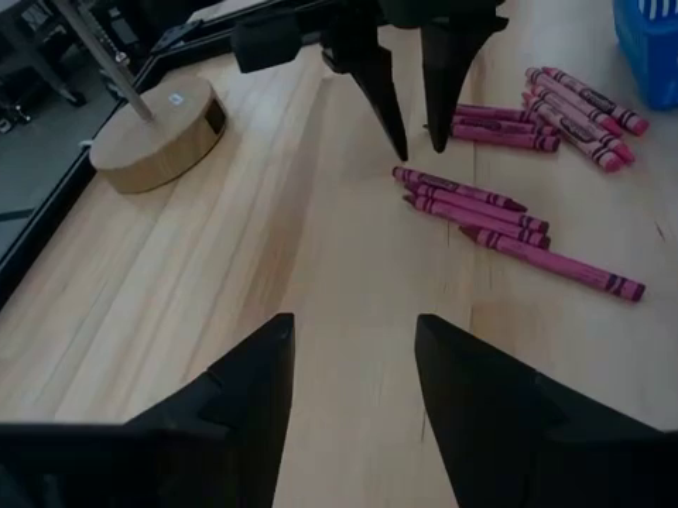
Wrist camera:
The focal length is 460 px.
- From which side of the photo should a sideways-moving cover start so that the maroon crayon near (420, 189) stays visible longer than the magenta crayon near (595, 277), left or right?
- right
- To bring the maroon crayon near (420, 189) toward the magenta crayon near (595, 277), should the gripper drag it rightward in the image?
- yes
